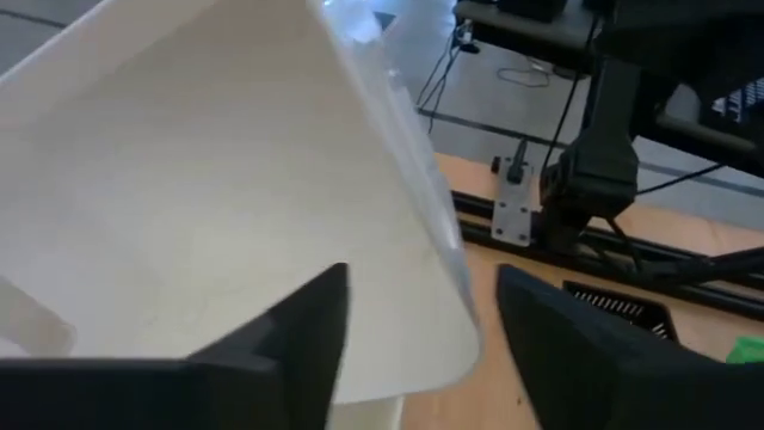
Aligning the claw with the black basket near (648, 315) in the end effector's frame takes 28.8 cm to the right and 19.6 cm down.
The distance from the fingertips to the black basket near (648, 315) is 44.4 cm.
